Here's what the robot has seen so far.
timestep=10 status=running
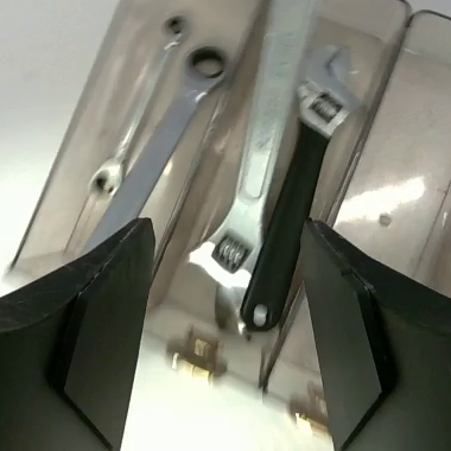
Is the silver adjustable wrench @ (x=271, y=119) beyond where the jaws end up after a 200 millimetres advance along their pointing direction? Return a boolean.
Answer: false
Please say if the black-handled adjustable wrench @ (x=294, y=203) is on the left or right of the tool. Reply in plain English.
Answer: Right!
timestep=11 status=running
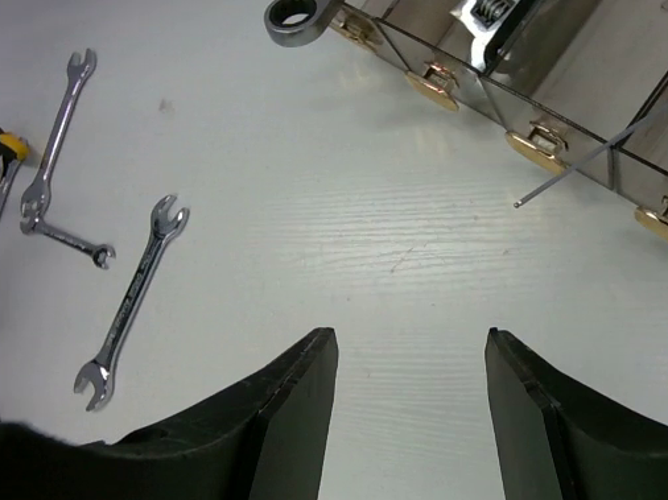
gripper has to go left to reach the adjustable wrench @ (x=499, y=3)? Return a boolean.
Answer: false
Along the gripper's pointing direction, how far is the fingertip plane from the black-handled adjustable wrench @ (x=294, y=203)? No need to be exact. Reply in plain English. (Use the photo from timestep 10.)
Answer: 91 millimetres more.
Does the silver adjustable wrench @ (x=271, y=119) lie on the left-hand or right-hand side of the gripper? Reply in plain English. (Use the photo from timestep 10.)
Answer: Right!
